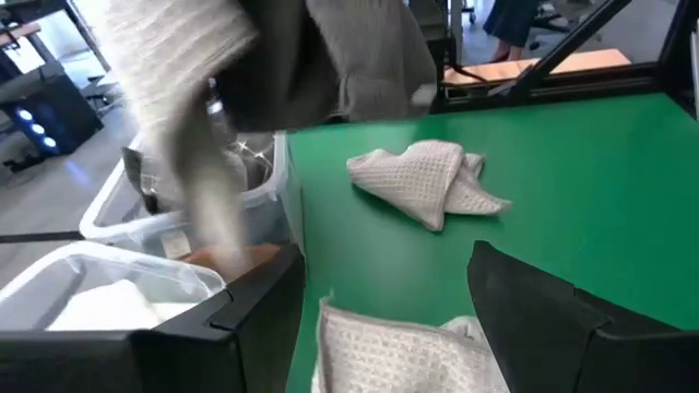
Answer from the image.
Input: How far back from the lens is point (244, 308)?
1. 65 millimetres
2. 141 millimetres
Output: 1.
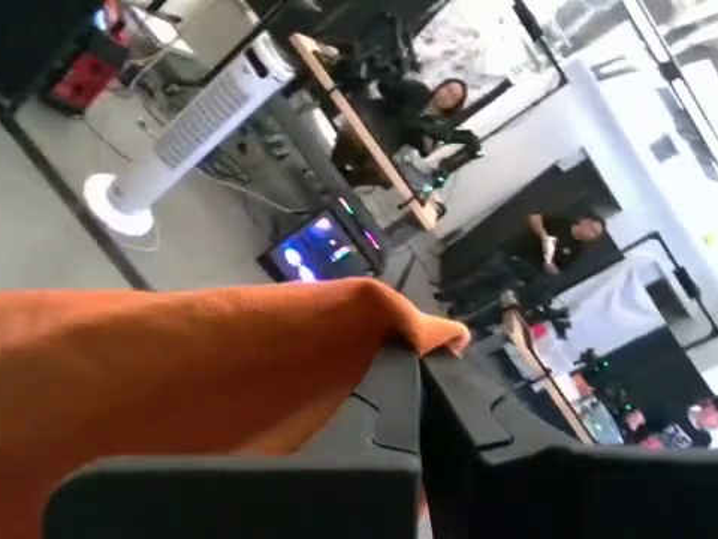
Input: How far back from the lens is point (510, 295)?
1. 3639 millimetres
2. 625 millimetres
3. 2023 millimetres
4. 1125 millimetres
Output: 1.
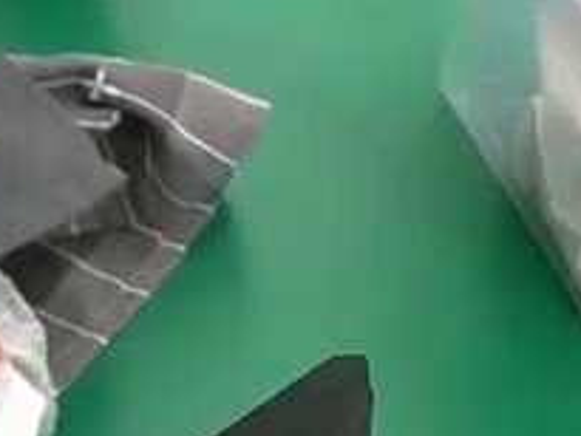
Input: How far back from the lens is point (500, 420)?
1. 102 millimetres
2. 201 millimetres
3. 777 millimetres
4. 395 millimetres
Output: 4.
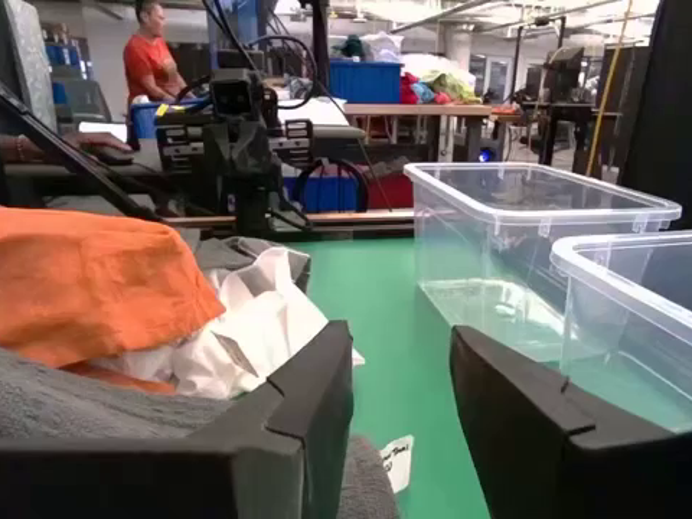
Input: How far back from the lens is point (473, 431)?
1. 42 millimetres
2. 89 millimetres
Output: 2.
